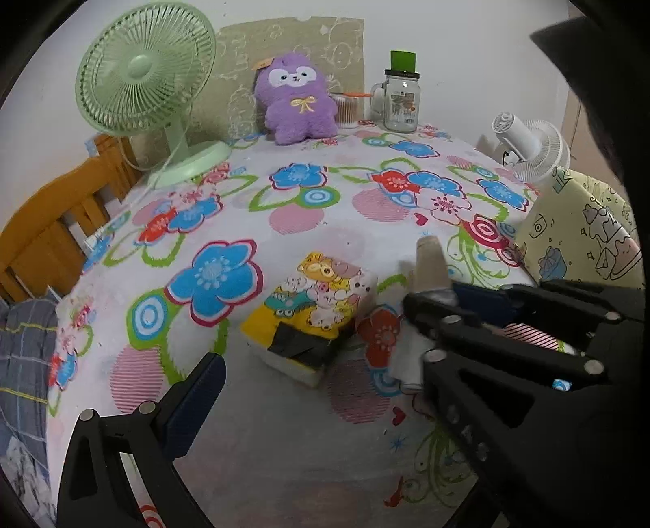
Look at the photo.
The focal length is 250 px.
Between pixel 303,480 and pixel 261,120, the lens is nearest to pixel 303,480.
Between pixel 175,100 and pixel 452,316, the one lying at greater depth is pixel 175,100.
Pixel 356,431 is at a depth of 11.4 centimeters.
